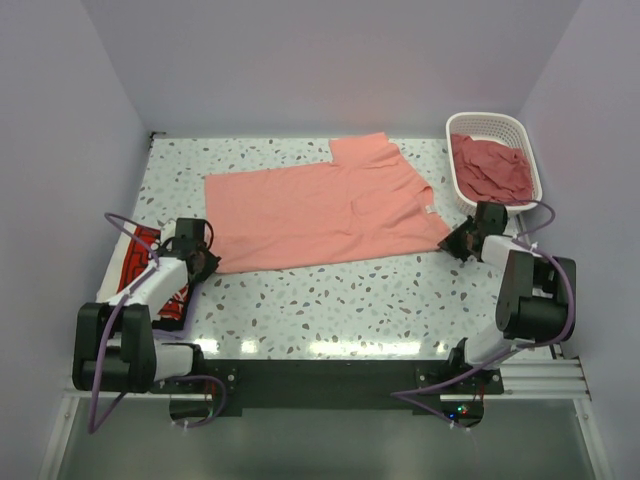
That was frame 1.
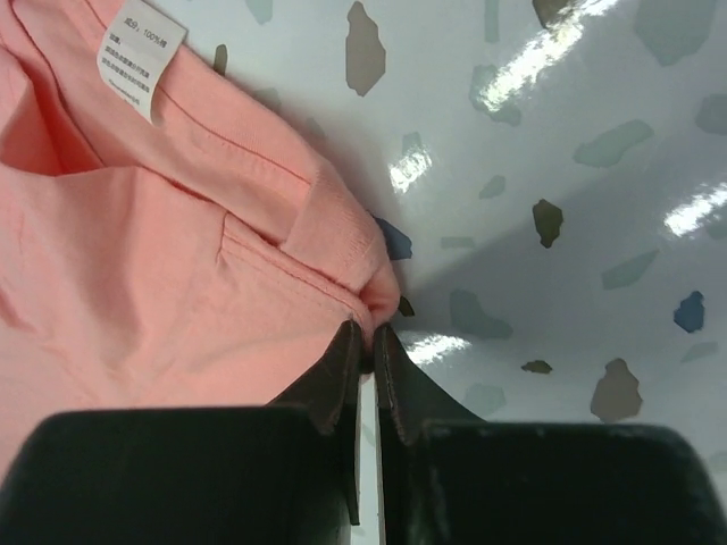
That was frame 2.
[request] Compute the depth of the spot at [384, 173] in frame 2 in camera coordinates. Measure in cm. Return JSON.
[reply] {"value_cm": 13.3}
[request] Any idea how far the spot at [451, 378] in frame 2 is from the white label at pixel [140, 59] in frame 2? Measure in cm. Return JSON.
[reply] {"value_cm": 15.1}
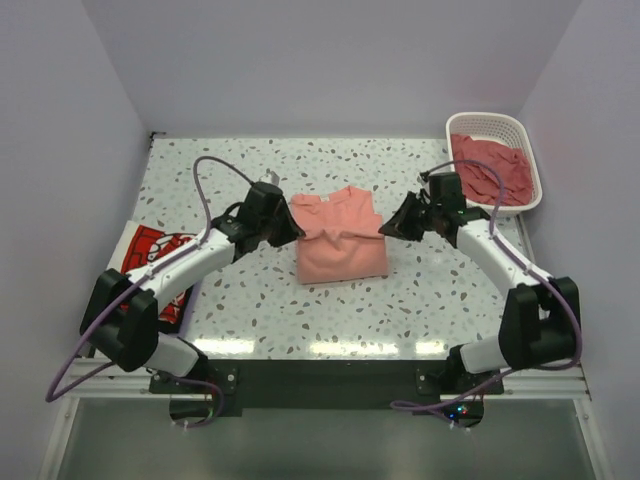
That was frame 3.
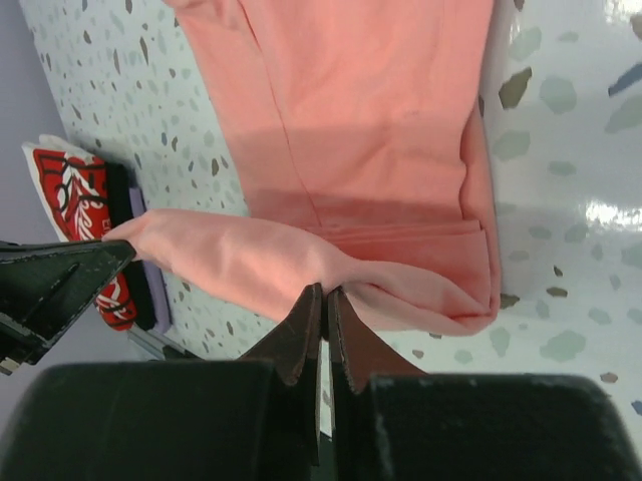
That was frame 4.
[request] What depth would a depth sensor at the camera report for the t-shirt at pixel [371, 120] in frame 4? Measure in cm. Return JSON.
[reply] {"value_cm": 24.6}
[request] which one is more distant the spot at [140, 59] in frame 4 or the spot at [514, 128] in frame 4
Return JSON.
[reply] {"value": "spot at [140, 59] in frame 4"}
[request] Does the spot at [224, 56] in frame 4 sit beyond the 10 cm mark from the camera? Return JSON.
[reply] {"value": true}
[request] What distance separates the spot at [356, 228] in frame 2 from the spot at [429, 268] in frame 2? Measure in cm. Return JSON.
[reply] {"value_cm": 2.6}
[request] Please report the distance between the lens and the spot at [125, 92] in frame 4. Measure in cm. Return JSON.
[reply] {"value_cm": 46.3}
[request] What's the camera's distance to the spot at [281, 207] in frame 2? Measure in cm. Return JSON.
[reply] {"value_cm": 15.1}
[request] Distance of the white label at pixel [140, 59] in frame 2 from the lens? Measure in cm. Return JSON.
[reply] {"value_cm": 15.0}
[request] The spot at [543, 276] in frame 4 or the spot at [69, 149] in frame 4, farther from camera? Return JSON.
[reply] {"value": "spot at [69, 149] in frame 4"}
